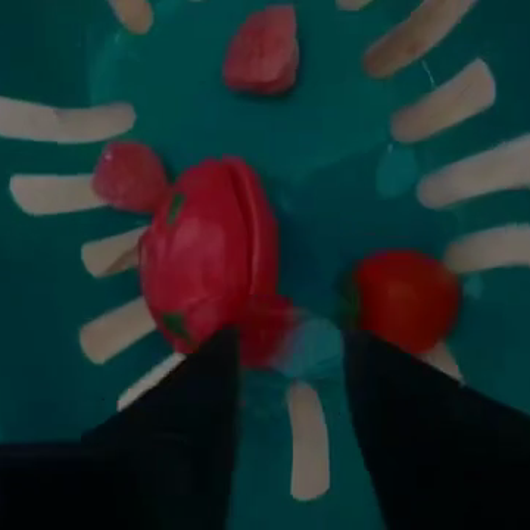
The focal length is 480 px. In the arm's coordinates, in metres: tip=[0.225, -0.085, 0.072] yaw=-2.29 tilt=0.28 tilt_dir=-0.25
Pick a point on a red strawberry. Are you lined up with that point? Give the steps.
Red strawberry: at (130, 178)
Where the gripper would land: (301, 297)
Error right in the image ≈ -0.061 m
Error up in the image ≈ 0.046 m
Image right, in the arm's axes = (cos(yaw), sin(yaw)) = (cos(-2.29), sin(-2.29)) = (-0.659, -0.752)
Image up, in the arm's axes = (-sin(yaw), cos(yaw)) = (0.752, -0.659)
Move = error right × image right + error up × image up = -0.061 × (-0.659, -0.752) + 0.046 × (0.752, -0.659) = (0.075, 0.016) m
Goal = tip + move = (0.225, -0.085) + (0.075, 0.016) = (0.300, -0.069) m
Distance to move = √(0.075² + 0.016²) = 0.077 m
Lined up (within 0.02 m)? 0.077 ≥ 0.02, so no
